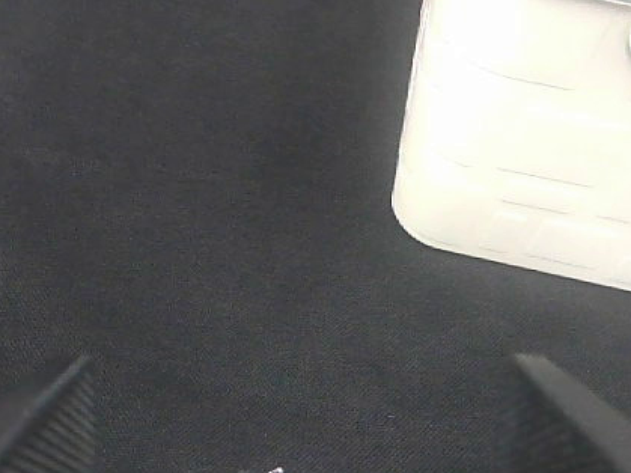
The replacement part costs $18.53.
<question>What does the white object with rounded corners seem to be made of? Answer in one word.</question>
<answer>Plastic</answer>
<question>How far apart are pixel x=324, y=5 and the white box seen at x=598, y=104 in real space, point to point? Measure in centimeters. Round it.</question>
<answer>30</answer>
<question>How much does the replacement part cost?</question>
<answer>The replacement part costs $18.53.</answer>
<question>What's the distance from my viewpoint to pixel x=91, y=210? Measure in centimeters. Round it.</question>
<answer>44</answer>
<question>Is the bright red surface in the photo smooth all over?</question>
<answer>The surface isn't bright red; it's black or very dark grey, with a fine texture.</answer>
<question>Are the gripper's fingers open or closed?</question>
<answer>The gripper's fingers are open, with a wide gap between them.</answer>
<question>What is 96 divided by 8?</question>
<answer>96 divided by 8 is 12.</answer>
